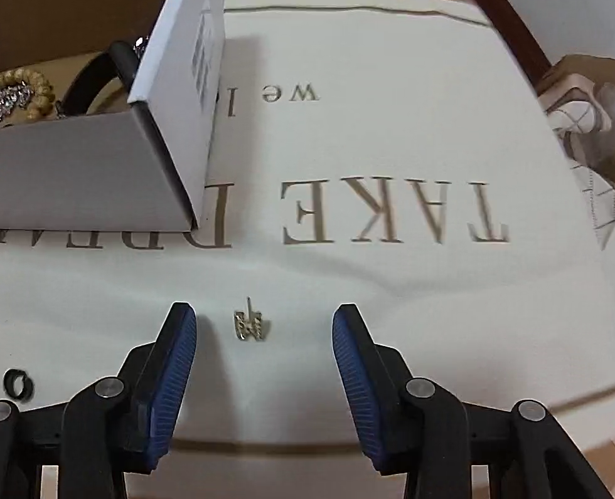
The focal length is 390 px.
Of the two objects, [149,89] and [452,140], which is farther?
[452,140]

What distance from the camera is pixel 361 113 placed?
16.8 cm

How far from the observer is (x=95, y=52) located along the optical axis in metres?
0.177

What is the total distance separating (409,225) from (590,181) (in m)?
0.544

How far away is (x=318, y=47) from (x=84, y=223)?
14.4cm

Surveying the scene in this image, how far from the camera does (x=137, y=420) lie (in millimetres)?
66

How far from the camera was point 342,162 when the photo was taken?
157 mm

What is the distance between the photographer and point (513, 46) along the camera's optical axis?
855 millimetres

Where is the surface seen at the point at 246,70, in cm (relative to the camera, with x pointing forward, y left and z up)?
(17.5, 2.9, 8.8)

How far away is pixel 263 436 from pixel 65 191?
0.345ft

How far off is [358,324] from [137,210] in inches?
3.24

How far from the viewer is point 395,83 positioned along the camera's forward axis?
0.177m

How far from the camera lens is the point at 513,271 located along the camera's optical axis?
0.474ft

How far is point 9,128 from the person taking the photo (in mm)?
75

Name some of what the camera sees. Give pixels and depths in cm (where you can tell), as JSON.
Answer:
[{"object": "bag", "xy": [585, 116], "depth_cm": 43.5}, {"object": "black ring", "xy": [16, 382]}, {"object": "small gold-and-silver earring", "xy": [249, 325], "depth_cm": 13.1}, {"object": "box", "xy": [16, 172], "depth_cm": 9.5}]

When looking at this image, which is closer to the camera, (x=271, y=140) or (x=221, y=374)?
(x=221, y=374)

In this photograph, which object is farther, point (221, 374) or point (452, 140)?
point (452, 140)

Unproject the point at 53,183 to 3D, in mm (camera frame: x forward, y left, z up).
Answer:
(104, 81, 20)
